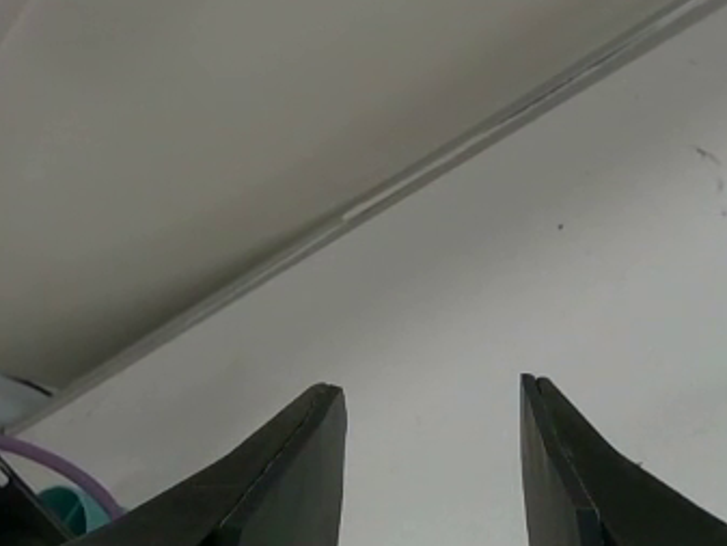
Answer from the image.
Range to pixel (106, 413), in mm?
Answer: Looking through the camera, pixel (106, 413) is about 852mm away.
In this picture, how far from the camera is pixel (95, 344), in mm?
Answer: The z-distance from the camera to pixel (95, 344) is 997mm.
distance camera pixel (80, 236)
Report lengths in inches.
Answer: The estimated depth of pixel (80, 236) from the camera is 32.4in.
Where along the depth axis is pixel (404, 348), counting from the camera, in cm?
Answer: Pixel (404, 348) appears at a camera distance of 61.6cm.
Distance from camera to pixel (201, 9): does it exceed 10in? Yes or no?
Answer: Yes
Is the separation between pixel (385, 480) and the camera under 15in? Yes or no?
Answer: No
